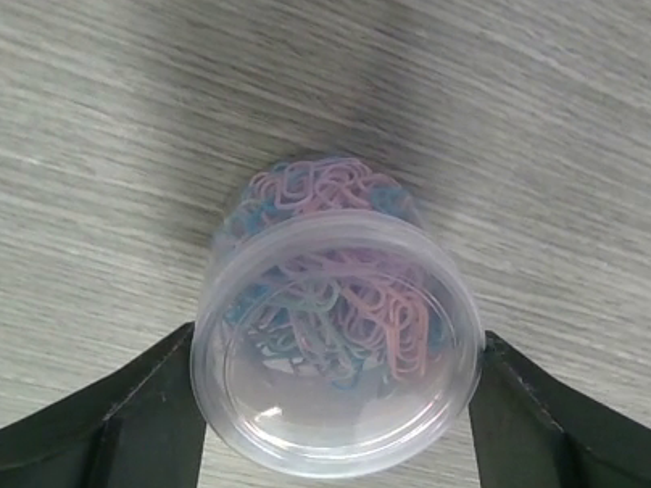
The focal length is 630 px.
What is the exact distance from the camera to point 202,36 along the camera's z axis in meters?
0.15

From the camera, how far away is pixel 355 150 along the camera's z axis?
0.16 metres

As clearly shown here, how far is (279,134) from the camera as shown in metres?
0.16

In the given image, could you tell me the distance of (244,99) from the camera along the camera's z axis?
0.15 metres

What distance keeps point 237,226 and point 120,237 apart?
3.7cm

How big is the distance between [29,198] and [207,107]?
5.0 centimetres

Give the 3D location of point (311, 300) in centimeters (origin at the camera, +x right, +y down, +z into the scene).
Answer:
(-0.3, 1.1, 12.7)

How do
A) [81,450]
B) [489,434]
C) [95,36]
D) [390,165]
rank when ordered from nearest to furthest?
[81,450]
[489,434]
[95,36]
[390,165]

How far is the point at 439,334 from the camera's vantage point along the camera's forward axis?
0.13m

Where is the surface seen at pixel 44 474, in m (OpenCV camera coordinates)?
(-0.029, 0.024, 0.066)

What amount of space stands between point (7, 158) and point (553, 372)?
0.17 meters

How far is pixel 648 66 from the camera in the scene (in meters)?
0.16

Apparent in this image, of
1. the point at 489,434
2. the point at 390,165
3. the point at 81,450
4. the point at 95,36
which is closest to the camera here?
the point at 81,450

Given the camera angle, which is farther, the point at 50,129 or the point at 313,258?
the point at 50,129

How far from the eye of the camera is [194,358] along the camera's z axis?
0.411ft

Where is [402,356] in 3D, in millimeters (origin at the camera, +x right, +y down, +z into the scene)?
(16, 24, 131)

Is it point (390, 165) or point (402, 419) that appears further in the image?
point (390, 165)

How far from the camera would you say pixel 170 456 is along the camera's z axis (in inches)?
4.35

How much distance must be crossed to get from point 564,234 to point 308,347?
3.60 inches

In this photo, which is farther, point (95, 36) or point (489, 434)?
point (95, 36)

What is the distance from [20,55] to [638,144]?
0.514 feet

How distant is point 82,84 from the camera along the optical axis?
0.488 feet

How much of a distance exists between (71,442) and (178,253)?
0.10 meters
